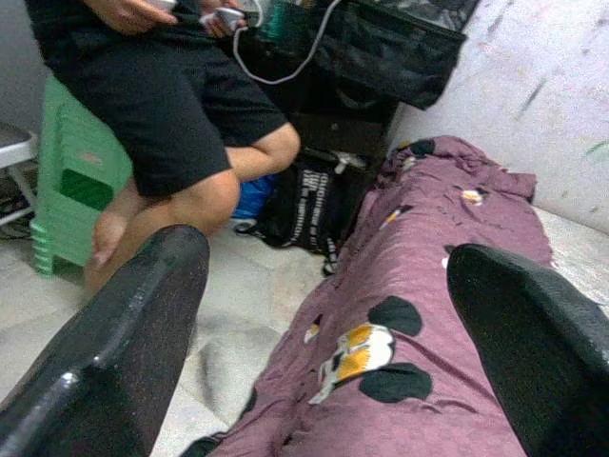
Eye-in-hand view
(1) Please tell me whether point [392, 38] or point [304, 185] is farther from the camera.
Solution: Point [304, 185].
(2) So how far away from us is point [153, 424] in this picture?
Solution: 7 centimeters.
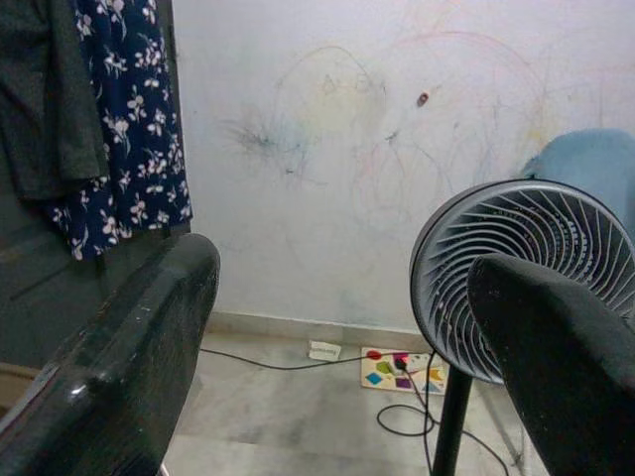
(3) Please tell me whether point [522, 214] or point [157, 78] is farther from the camera.
Solution: Point [157, 78].
(4) So how far away from us is point [196, 428] in this picture?
Solution: 103 centimeters.
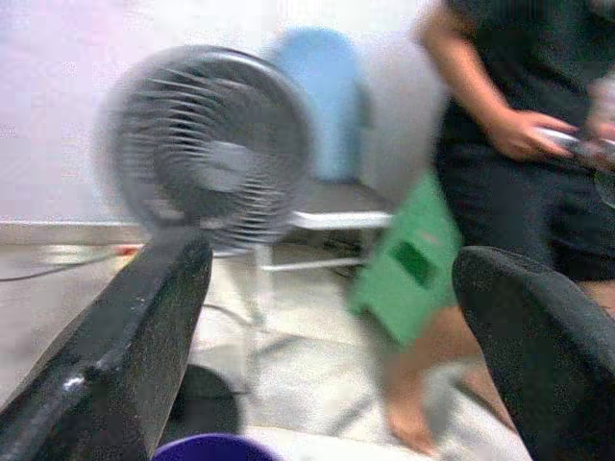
(5) Please tell me whether point [485, 267] or point [438, 404] is farther from the camera.
Solution: Point [438, 404].
(6) So how far away from us is point [477, 320] in this picture?
Solution: 9 centimeters.
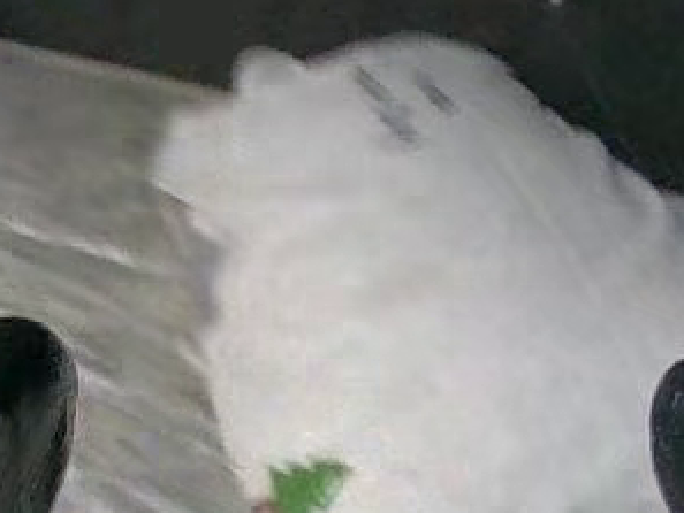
(7) Please tell me whether point [44, 417] or point [466, 415] is farther from the camera.
Solution: Point [466, 415].
(8) So how far away from us is point [473, 258] in this picture?
Solution: 51 centimeters.
